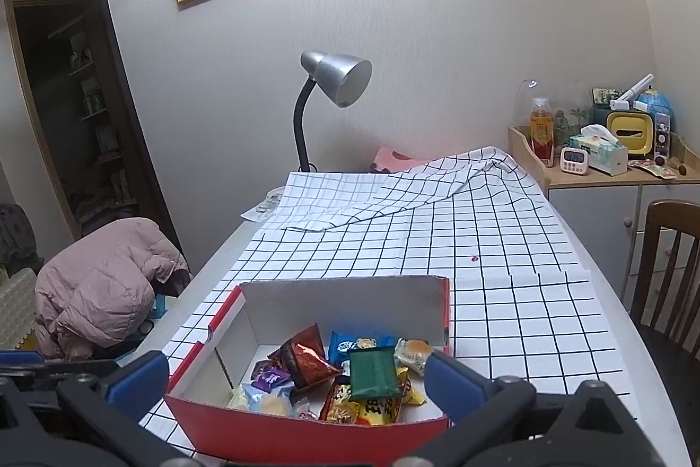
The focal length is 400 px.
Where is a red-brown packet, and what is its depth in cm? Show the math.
Position in the image: (302, 357)
Edges: (291, 338), (314, 385)
Size in the image = sqrt((314 - 291)^2 + (385 - 338)^2) = 52 px
Physical size: about 6.4 cm
Distance = focal length * physical size / size in the image = 400 * 6.4 / 52 = 49.2 cm
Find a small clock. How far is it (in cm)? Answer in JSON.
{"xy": [572, 158], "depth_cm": 80.0}
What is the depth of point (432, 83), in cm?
104.6
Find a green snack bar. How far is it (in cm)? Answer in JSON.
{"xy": [373, 366], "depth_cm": 39.4}
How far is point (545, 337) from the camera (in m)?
0.444
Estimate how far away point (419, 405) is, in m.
0.415
